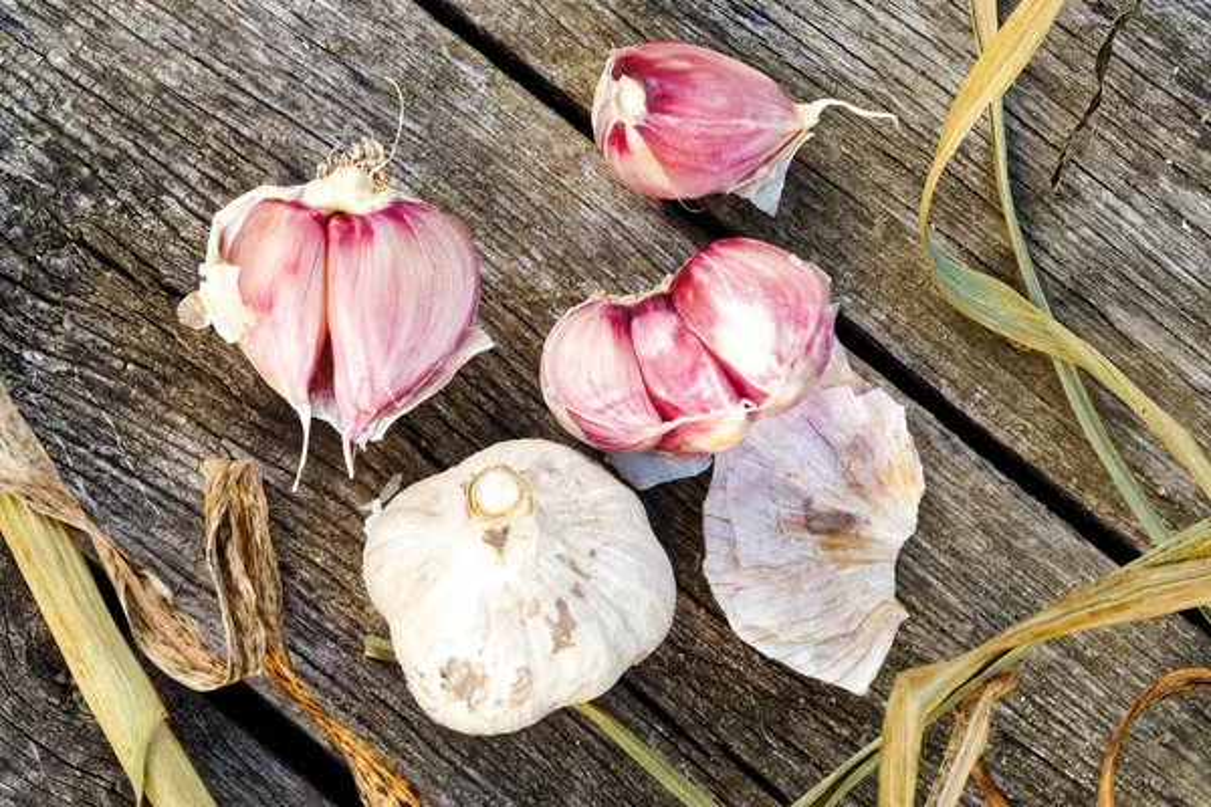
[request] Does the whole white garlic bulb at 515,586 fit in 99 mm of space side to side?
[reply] Yes.
